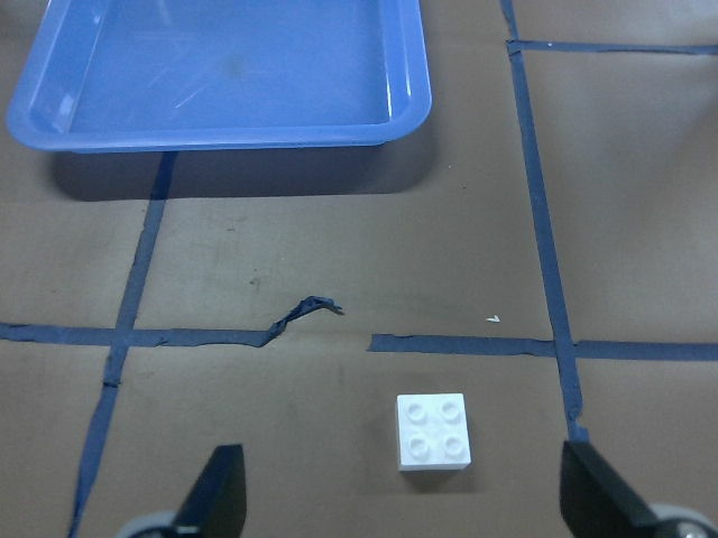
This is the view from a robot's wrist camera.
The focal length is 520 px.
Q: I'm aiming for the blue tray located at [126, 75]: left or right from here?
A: left
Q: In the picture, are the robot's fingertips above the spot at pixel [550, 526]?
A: yep
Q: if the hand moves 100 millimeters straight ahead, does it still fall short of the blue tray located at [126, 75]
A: yep
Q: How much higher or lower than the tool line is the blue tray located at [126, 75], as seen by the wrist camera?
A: up: 179 millimeters
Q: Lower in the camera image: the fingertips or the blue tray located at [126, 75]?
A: the fingertips
